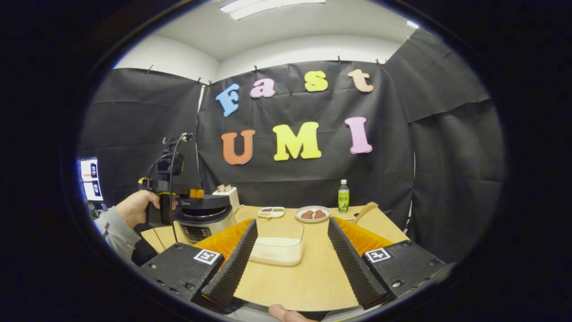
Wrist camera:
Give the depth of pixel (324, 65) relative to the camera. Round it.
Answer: 103 centimetres.
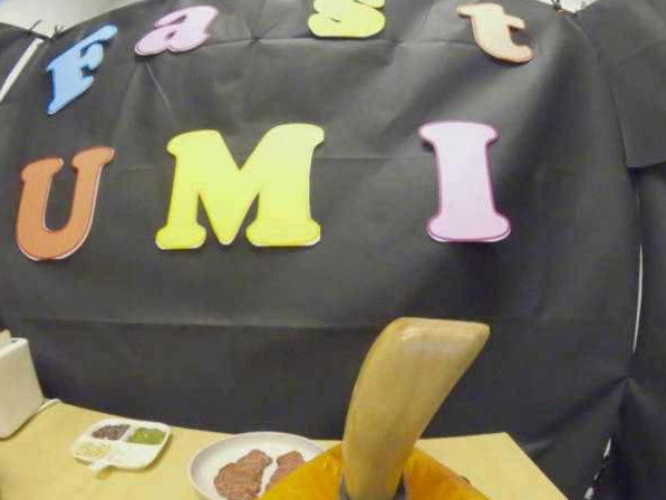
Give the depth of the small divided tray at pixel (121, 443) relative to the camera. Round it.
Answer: 44 centimetres.
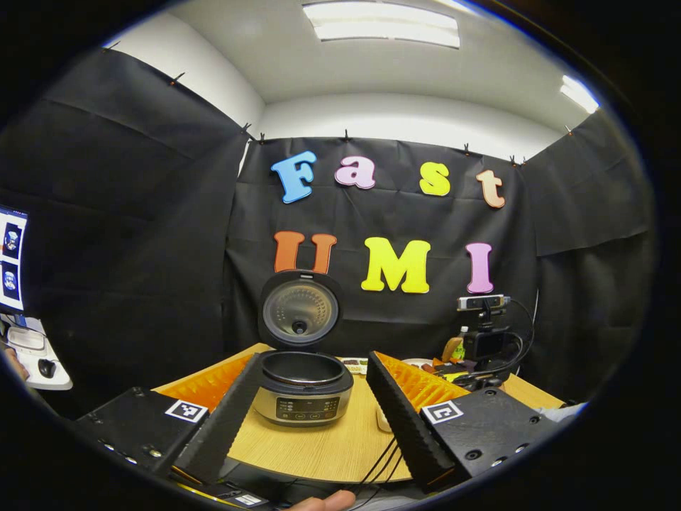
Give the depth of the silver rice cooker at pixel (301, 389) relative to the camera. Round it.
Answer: 36 centimetres.
